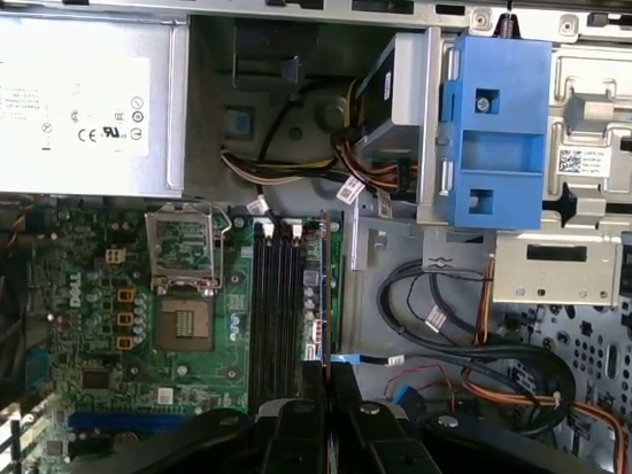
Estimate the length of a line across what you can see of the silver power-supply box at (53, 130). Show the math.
Real span ≈ 7.5 cm
Edge pixels: (52, 193), (57, 20)
Apparent span = sqrt((57 - 52)^2 + (193 - 20)^2) = 173 px
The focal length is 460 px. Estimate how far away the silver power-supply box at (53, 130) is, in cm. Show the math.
Distance from the camera = focal length * real span / apparent span = 460 * 7.5 / 173 = 19.9 cm
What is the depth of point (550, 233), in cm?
20.7
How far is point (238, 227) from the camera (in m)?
0.345
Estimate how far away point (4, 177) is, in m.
0.199
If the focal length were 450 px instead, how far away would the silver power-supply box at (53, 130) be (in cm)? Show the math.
Distance from the camera = focal length * real span / apparent span = 450 * 7.5 / 173 = 19.5 cm
